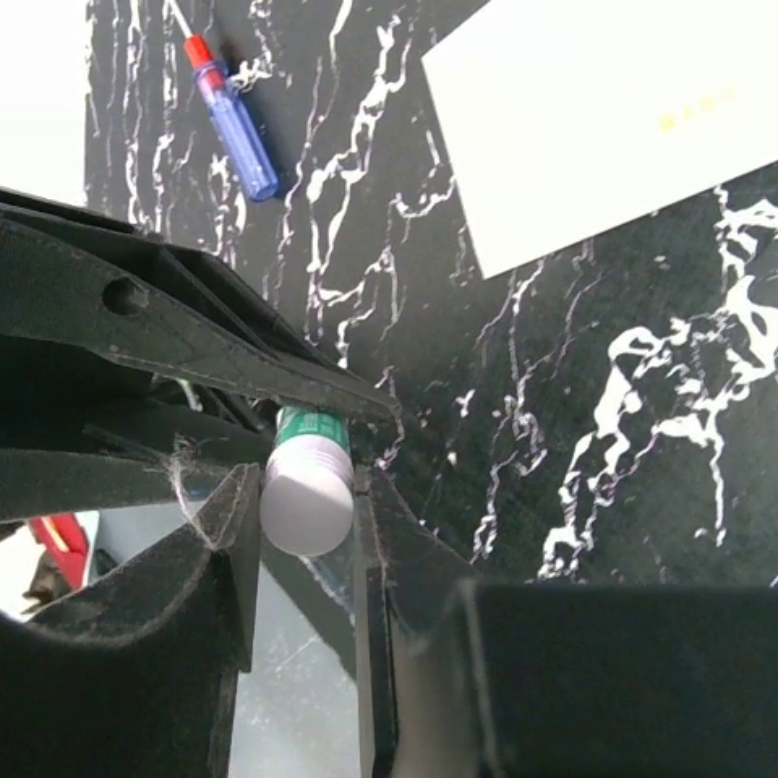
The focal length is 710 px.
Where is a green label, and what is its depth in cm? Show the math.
Position in the image: (299, 422)
Edges: (278, 425), (348, 430)
Apparent size = √((348 - 278)² + (430 - 425)²) = 70 px
Real size ≈ 1.7 cm
Distance = focal length × real size / apparent size = 710 × 1.7 / 70 = 17.2 cm
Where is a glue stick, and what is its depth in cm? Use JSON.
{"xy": [307, 482], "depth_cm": 14.1}
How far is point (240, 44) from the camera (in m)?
0.446
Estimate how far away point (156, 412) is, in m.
0.196
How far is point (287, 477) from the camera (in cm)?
14.1
